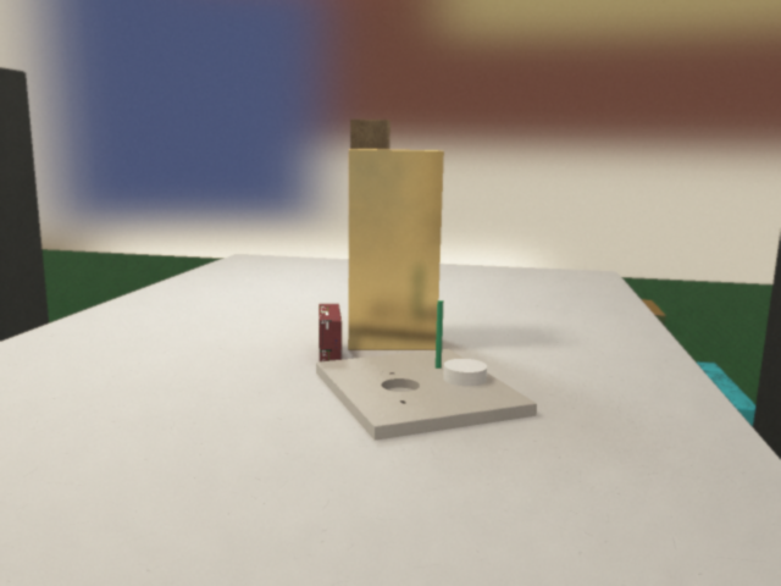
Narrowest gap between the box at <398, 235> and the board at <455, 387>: 1in
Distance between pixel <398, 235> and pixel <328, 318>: 4in
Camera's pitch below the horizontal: 12°
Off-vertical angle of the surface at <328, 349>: 0°
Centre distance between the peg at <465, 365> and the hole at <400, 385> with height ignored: 2in
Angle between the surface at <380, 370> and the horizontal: 0°
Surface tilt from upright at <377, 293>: 0°
